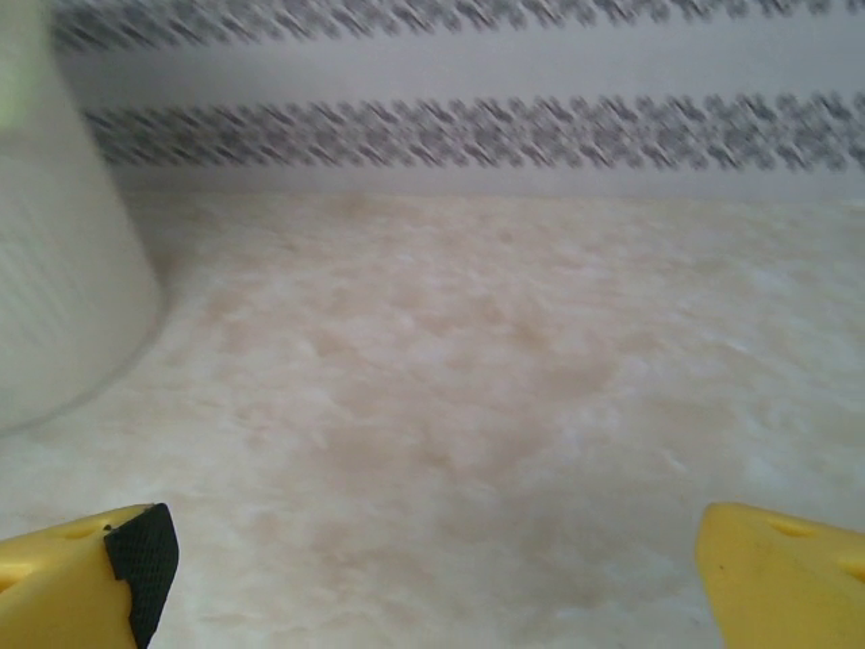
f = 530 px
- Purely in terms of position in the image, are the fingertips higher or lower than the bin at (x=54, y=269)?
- lower
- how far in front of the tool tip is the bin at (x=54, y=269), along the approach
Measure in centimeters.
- 27.6 cm
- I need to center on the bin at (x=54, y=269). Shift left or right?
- left
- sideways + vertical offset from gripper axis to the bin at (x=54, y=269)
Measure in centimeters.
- 26.0 cm to the left, 4.8 cm down
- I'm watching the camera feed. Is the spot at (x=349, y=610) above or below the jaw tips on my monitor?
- below
